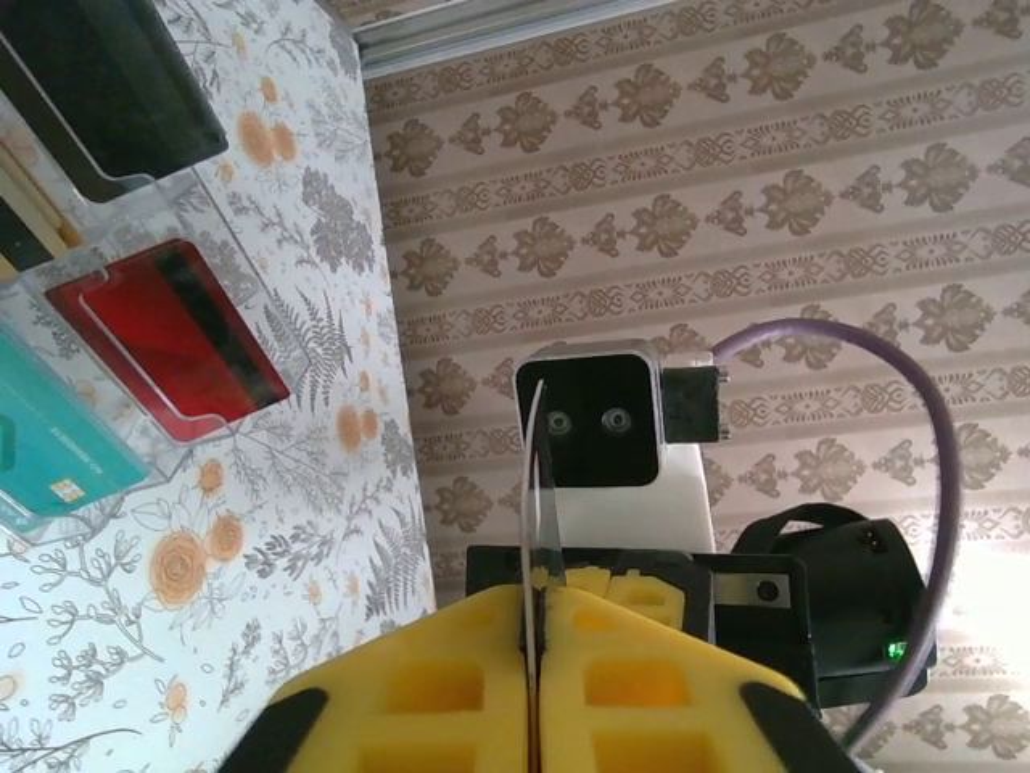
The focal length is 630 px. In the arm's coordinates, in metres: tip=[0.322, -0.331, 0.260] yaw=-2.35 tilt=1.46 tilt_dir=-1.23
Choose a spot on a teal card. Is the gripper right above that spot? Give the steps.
Teal card: pixel (57, 461)
Where the gripper would land: left of the image
Gap right in the image ≈ 0.061 m
Gap up in the image ≈ 0.096 m
Image right, in the arm's axes = (cos(yaw), sin(yaw)) = (cos(-2.35), sin(-2.35)) = (-0.703, -0.711)
Image up, in the arm's axes = (-sin(yaw), cos(yaw)) = (0.711, -0.703)
Move = gap right × image right + gap up × image up = 0.061 × (-0.703, -0.711) + 0.096 × (0.711, -0.703) = (0.025, -0.111) m
Target = tip + move = (0.322, -0.331) + (0.025, -0.111) = (0.347, -0.442) m
Length of the move = √(0.025² + (-0.111)²) = 0.114 m
Lined up (within 0.02 m)? 0.114 ≥ 0.02, so no
